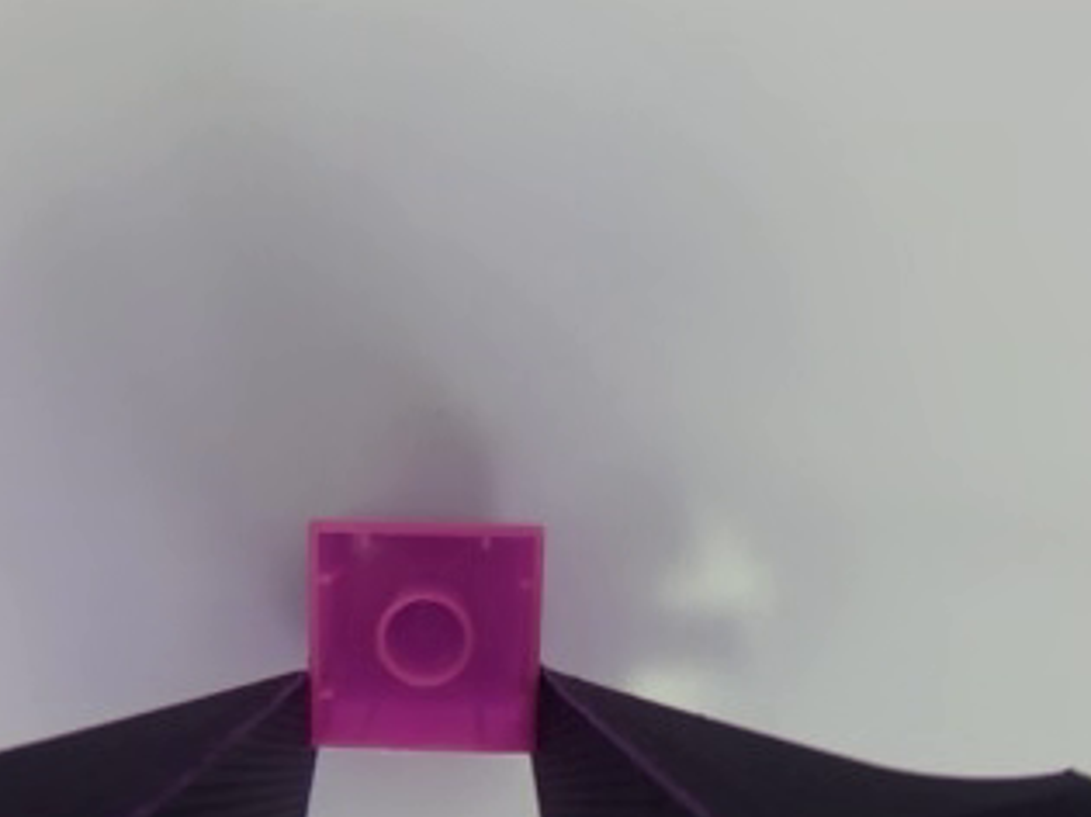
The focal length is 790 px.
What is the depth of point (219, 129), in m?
0.13
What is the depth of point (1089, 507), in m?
0.12
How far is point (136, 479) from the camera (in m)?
0.13
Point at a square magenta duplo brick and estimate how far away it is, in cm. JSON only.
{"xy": [420, 586], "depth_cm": 10.1}
